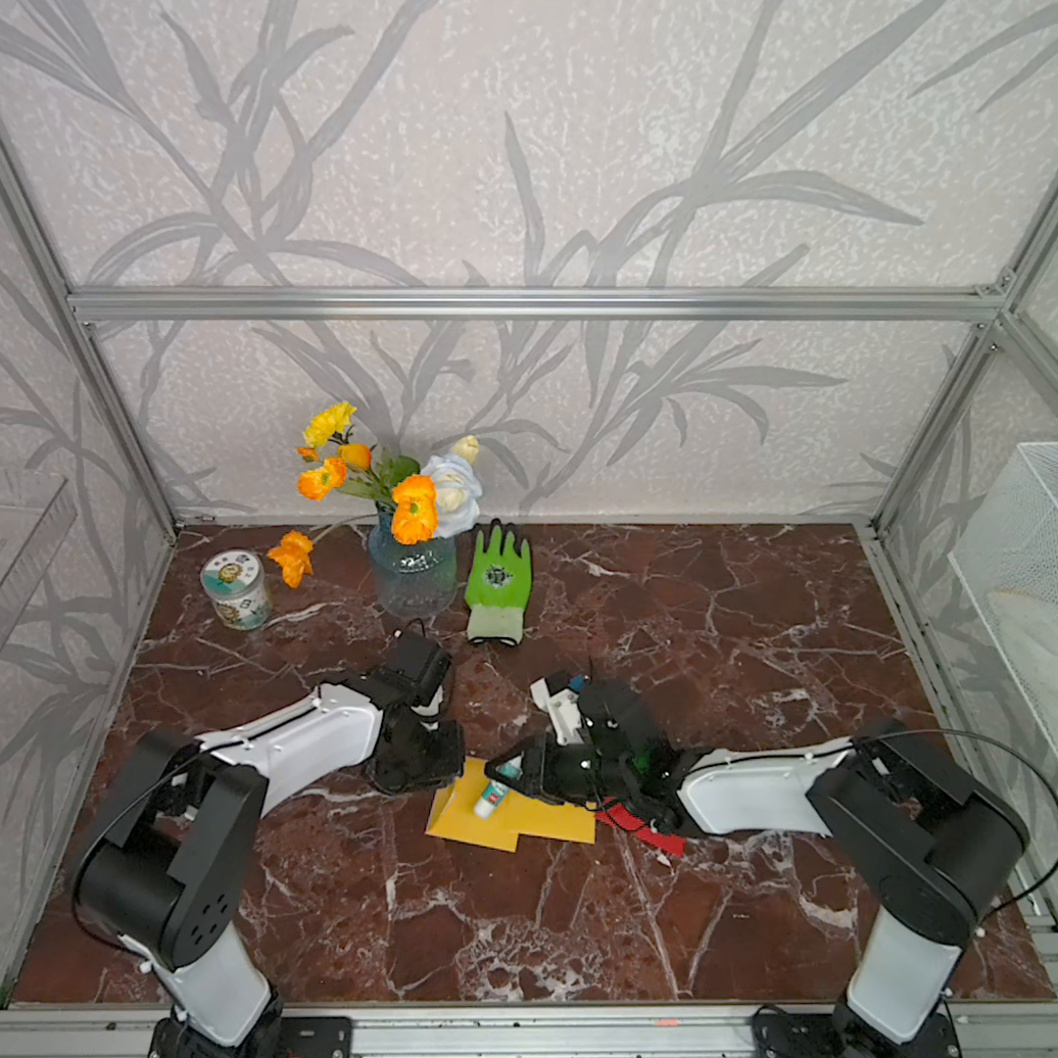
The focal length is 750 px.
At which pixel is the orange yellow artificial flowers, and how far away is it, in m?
(438, 497), 0.797 m
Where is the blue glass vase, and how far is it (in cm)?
(424, 576), 103.4 cm
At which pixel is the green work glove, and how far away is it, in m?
(497, 589), 1.138 m
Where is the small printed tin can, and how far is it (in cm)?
(238, 589), 104.8 cm
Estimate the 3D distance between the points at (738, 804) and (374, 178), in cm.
77.4
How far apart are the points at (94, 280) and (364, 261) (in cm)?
34.6
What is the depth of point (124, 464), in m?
1.133
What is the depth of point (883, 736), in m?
0.529
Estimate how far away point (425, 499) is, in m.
0.741
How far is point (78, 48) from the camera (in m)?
0.765
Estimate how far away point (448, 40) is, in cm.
76.6
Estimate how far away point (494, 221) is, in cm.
90.7
